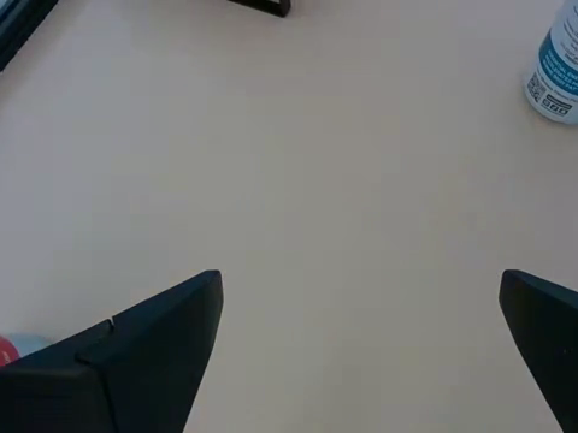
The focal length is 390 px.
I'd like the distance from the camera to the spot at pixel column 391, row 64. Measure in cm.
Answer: 27.0 centimeters
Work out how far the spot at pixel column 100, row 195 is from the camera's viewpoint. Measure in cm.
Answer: 27.2 centimeters
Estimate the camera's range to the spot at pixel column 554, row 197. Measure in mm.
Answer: 218 millimeters
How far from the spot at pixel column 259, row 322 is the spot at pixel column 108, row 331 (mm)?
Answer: 157 millimeters
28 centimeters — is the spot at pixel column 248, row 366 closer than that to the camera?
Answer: Yes
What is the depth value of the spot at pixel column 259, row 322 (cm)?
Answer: 22.4 centimeters
